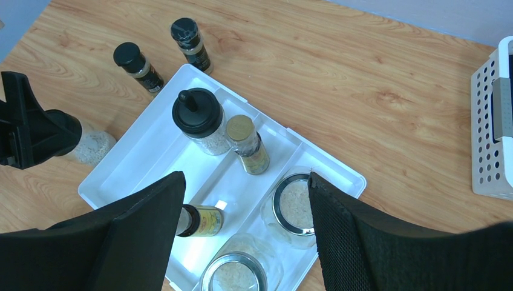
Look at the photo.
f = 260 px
depth of the black-lidded jar near (x=186, y=34): 378 mm
the glossy white tray near (x=153, y=151) depth from viewpoint: 443 mm
the black-lidded jar near (x=186, y=34) side relative to gripper (left/right): Left
required lateral move for the glossy white tray near (x=153, y=151): Left
